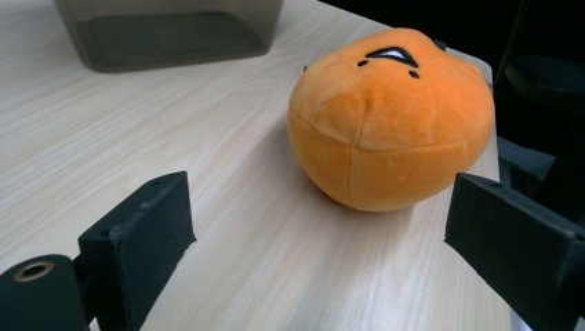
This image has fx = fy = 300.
0.3 meters of clearance, enough for the plush? (yes/no)
=> Yes
What's the camera's distance to the plush (metres)? Digits only.
=> 0.141
